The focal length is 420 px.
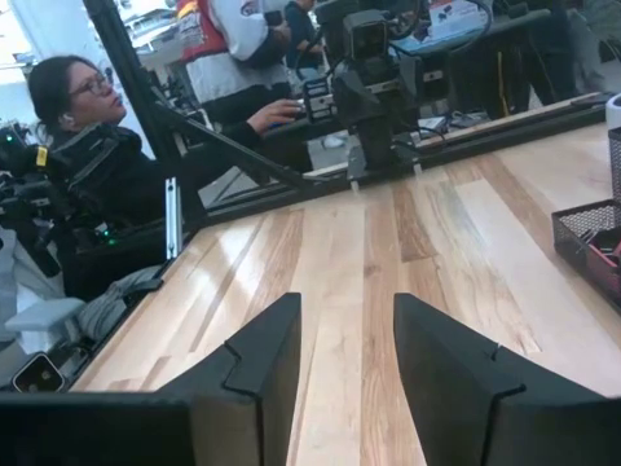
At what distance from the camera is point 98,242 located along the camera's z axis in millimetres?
856

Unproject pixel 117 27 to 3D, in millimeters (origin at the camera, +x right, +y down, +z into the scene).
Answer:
(-310, -329, 668)

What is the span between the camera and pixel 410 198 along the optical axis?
2.015 feet

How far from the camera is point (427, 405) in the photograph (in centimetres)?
8.3

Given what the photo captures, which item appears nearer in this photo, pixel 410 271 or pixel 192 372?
pixel 192 372

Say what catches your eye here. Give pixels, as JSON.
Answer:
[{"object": "seated person", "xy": [87, 123]}]

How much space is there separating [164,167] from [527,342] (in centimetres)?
64.6

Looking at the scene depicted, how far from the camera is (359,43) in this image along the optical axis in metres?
0.522

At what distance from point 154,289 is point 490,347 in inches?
23.40

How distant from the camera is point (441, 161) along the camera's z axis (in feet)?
2.280

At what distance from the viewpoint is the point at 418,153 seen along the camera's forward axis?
0.698m

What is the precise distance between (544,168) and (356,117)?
0.266 m

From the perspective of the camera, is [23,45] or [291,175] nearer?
[291,175]

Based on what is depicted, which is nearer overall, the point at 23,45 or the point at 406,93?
the point at 406,93

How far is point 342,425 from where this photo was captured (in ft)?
0.954

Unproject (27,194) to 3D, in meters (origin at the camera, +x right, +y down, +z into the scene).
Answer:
(-0.408, -0.055, 0.598)

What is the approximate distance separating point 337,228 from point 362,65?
220 millimetres

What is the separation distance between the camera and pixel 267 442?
0.210 ft
